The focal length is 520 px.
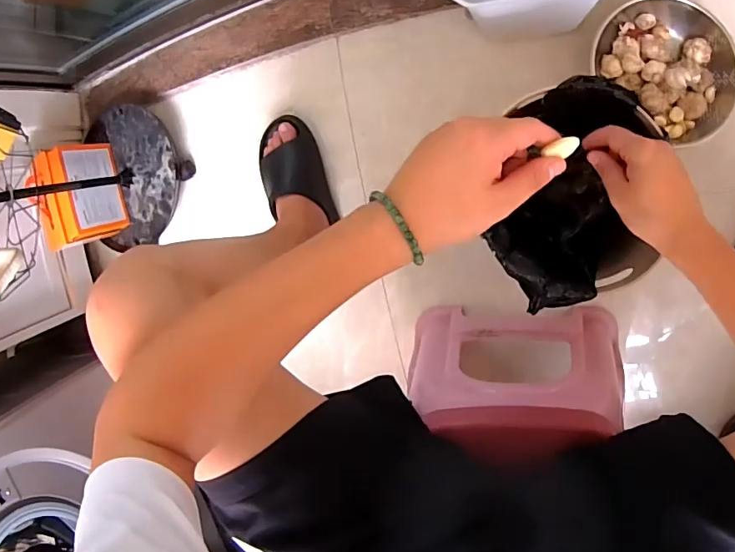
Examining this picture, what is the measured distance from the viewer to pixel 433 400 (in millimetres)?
613

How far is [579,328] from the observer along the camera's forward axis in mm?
722

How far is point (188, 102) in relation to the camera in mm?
916

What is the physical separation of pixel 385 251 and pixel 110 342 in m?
0.238

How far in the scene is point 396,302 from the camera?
2.899ft

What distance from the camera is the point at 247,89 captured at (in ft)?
2.877

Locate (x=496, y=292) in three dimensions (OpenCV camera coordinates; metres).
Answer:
(0.214, 0.028, 0.834)

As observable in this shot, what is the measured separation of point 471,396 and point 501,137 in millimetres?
377

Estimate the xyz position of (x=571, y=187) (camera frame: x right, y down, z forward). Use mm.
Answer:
(319, -141, 755)

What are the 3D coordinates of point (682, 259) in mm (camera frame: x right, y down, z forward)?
(239, -12, 340)

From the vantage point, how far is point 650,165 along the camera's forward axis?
1.199 feet

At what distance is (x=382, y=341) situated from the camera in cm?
90.2

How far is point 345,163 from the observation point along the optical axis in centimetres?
85.7

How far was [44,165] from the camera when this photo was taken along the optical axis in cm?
80.5

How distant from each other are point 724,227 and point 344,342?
677mm
